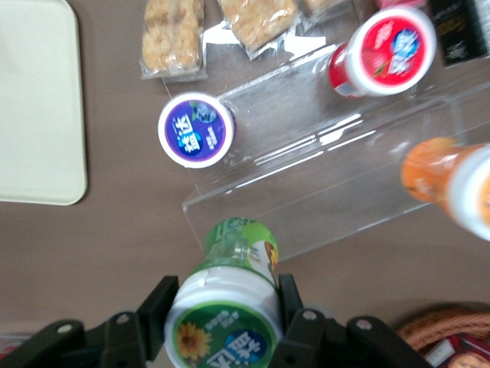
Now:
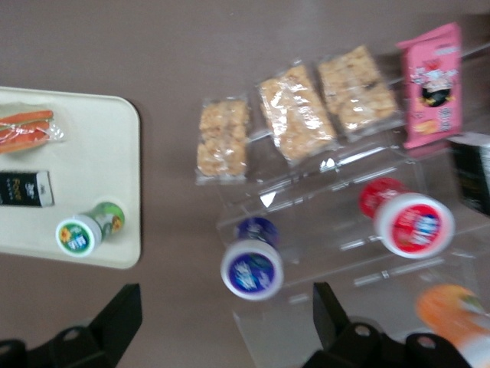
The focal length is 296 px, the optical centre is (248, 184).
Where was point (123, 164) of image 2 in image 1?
[61, 78]
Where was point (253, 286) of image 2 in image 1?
[197, 147]
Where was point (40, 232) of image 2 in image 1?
out of view
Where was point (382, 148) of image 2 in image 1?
hidden
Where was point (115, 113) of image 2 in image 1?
[48, 14]
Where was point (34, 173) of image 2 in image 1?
out of view
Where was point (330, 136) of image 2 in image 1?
[291, 10]
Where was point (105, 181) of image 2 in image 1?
[40, 100]
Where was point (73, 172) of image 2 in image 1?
[1, 91]
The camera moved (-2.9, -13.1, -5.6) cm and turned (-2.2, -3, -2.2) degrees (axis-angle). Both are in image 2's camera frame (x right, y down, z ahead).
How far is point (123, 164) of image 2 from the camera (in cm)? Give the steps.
In image 1: (61, 78)
Lens distortion: small
With the camera's turn undone = (61, 78) rotated by (2.2, 3, 2.2) degrees = (84, 62)
Disparity in y = 62 - 164 = -102 px
Pixels from centre = 62 - 184 = -122 px
Depth = (focal length × move down - pixels from centre × move ahead) / disparity = (296 × (-13.1) - (-122) × (-5.6)) / (-102) = (-3877.6 - 683.2) / (-102) = -4560.8 / (-102) = 44.7 cm
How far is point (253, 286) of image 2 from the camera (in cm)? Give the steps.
In image 1: (197, 147)
Lens distortion: small
With the camera's turn undone = (197, 147) rotated by (2.2, 3, 2.2) degrees = (214, 134)
Disparity in y = 134 - 286 = -152 px
Pixels from centre = 134 - 184 = -50 px
Depth = (focal length × move down - pixels from centre × move ahead) / disparity = (296 × (-13.1) - (-50) × (-5.6)) / (-152) = (-3877.6 - 280) / (-152) = -4157.6 / (-152) = 27.4 cm
